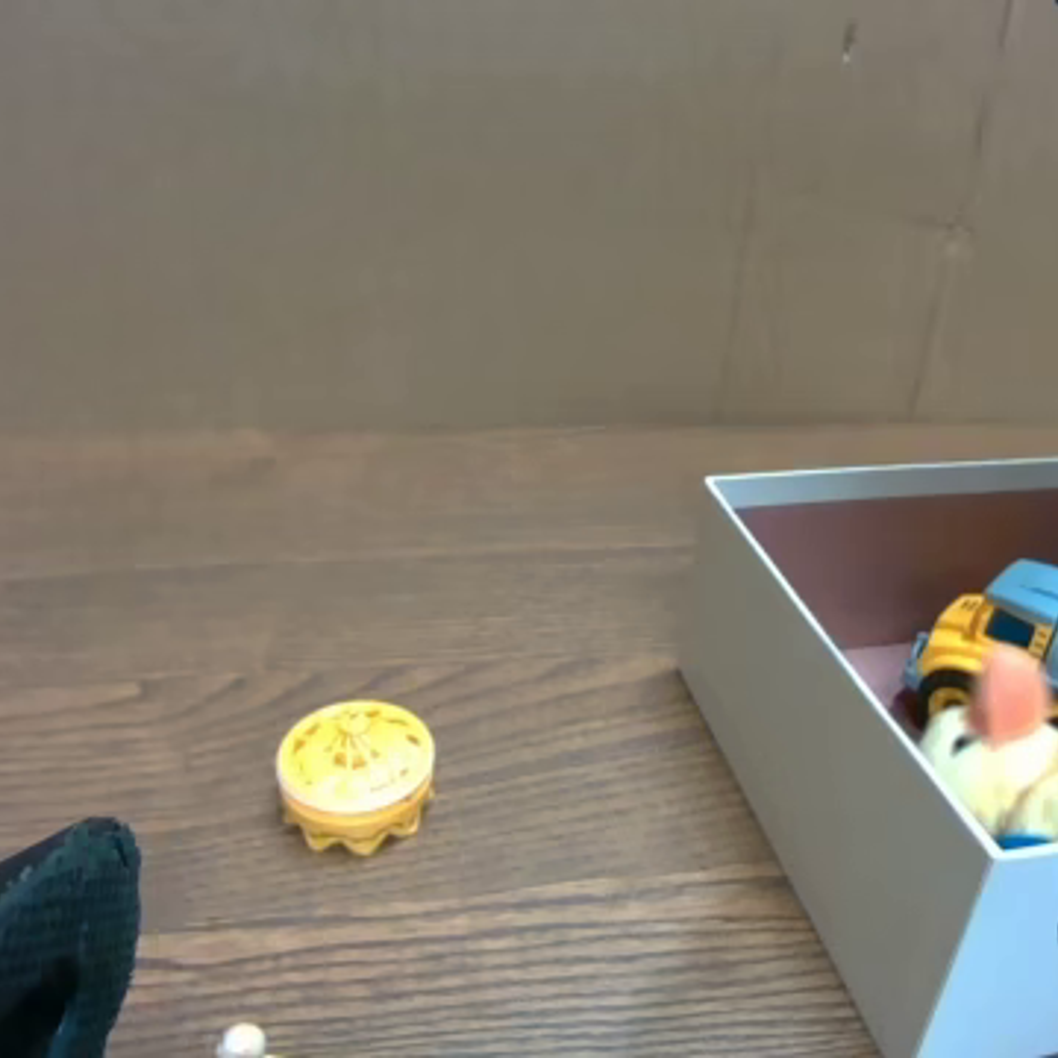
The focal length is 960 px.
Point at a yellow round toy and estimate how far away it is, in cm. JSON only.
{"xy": [360, 747], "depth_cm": 31.8}
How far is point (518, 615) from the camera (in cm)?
43.9
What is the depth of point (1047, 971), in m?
0.236
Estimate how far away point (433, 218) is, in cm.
54.9
